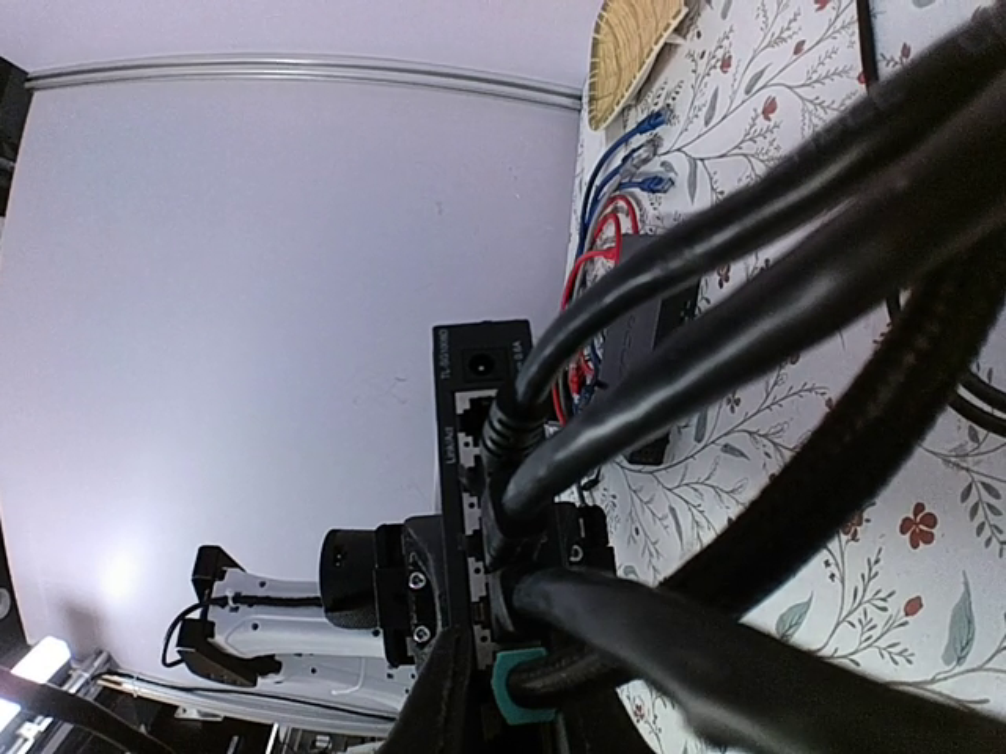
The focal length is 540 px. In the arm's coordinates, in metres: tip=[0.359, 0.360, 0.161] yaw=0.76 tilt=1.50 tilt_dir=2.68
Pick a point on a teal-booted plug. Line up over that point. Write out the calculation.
Teal-booted plug: pixel (519, 715)
Where the gripper would land: (979, 592)
Error right in the picture: about 0.021 m (measured in the arm's xy plane; from this camera angle, the point appears left of the landing spot)
Error up in the picture: about -0.017 m
Picture right, in the arm's axes = (cos(yaw), sin(yaw)) = (cos(0.76), sin(0.76)) = (0.725, 0.689)
Picture up, in the arm's axes = (-sin(yaw), cos(yaw)) = (-0.689, 0.725)
Move = error right * picture right + error up * picture up = 0.021 * (0.725, 0.689) + (-0.017) * (-0.689, 0.725) = (0.027, 0.002) m
Goal = tip + move = (0.359, 0.360) + (0.027, 0.002) = (0.386, 0.362) m
Length of the move = sqrt(0.027^2 + 0.002^2) = 0.027 m
Already lined up (within 0.02 m)? 0.027 >= 0.02, so no
